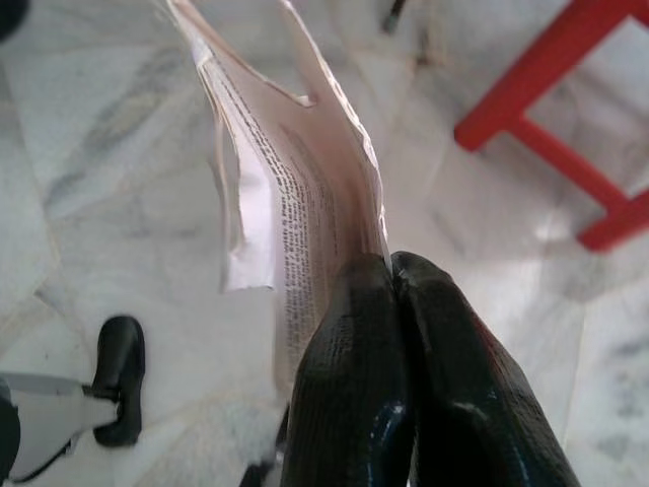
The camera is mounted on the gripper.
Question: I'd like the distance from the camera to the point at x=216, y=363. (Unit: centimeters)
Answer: It's roughly 62.8cm from the lens.

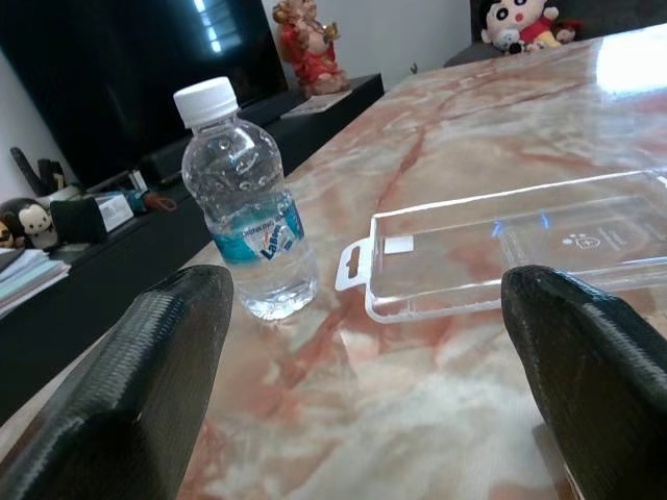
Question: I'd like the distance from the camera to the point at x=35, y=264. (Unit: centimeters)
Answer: It's roughly 74.0cm from the lens.

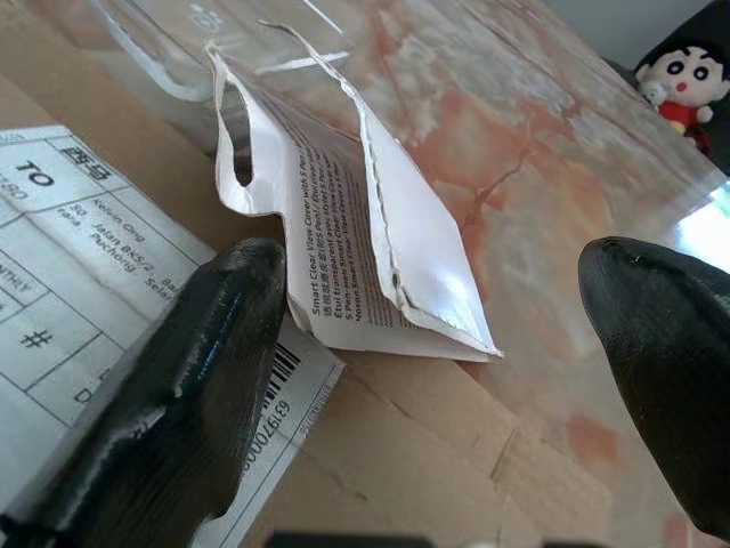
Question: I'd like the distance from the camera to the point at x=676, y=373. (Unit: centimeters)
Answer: It's roughly 7.0cm from the lens.

